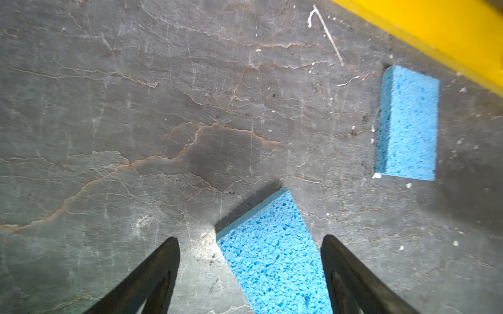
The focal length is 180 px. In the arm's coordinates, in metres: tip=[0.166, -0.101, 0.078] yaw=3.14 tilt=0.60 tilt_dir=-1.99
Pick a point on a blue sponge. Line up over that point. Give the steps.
Blue sponge: at (266, 243)
Going straight down, the gripper lands at: (228, 213)
Gap right in the image: about 0.031 m
Gap up in the image: about -0.023 m
Image right, in the arm's axes = (cos(yaw), sin(yaw)) = (cos(3.14), sin(3.14)) = (-1.000, 0.002)
Image up, in the arm's axes = (-sin(yaw), cos(yaw)) = (-0.002, -1.000)
Move = gap right * image right + gap up * image up = 0.031 * (-1.000, 0.002) + (-0.023) * (-0.002, -1.000) = (-0.031, 0.023) m
Target = tip + move = (0.166, -0.101) + (-0.031, 0.023) = (0.135, -0.078) m
Length of the move = sqrt((-0.031)^2 + 0.023^2) = 0.039 m
Already lined up (within 0.02 m)? 0.039 >= 0.02, so no
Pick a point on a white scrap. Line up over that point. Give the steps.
White scrap: at (310, 23)
Going straight down, the gripper lands at: (228, 213)
Gap right in the image: about 0.089 m
Gap up in the image: about 0.186 m
Image right, in the arm's axes = (cos(yaw), sin(yaw)) = (cos(3.14), sin(3.14)) = (-1.000, 0.002)
Image up, in the arm's axes = (-sin(yaw), cos(yaw)) = (-0.002, -1.000)
Move = gap right * image right + gap up * image up = 0.089 * (-1.000, 0.002) + 0.186 * (-0.002, -1.000) = (-0.089, -0.186) m
Target = tip + move = (0.166, -0.101) + (-0.089, -0.186) = (0.077, -0.287) m
Length of the move = sqrt((-0.089)^2 + (-0.186)^2) = 0.206 m
Already lined up (within 0.02 m)? 0.206 >= 0.02, so no
